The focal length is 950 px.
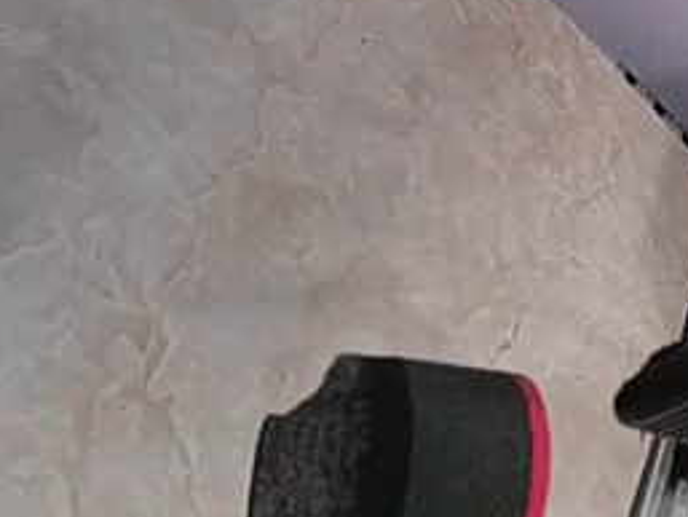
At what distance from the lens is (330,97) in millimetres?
419

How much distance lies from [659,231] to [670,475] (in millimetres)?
149

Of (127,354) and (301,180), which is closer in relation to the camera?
(127,354)

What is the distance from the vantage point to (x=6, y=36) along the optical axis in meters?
0.34

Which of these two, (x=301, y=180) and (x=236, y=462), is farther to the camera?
(x=301, y=180)

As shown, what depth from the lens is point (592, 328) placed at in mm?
453

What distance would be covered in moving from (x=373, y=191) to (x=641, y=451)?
0.592 ft

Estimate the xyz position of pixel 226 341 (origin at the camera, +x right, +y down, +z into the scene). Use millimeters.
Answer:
(-41, 29, 332)

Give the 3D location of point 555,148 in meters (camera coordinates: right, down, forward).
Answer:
(0.114, -0.058, 0.500)

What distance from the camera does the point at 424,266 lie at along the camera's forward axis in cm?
40.4

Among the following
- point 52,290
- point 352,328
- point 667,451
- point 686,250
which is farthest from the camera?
point 686,250

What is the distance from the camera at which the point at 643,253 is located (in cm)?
50.7

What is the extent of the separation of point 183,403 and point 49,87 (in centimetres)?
12.8

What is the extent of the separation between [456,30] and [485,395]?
1.434ft

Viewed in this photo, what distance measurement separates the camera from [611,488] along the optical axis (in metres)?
0.41

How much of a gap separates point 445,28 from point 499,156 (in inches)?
3.12

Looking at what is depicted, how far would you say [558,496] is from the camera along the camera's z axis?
0.39 metres

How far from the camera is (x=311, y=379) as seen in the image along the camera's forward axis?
0.35 m

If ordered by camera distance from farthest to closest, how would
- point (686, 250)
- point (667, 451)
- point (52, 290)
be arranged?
point (686, 250) → point (667, 451) → point (52, 290)

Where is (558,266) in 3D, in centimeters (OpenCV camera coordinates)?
(10.5, 0.4, 45.8)

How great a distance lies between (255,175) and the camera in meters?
0.37

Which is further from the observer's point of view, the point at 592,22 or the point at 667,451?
the point at 592,22
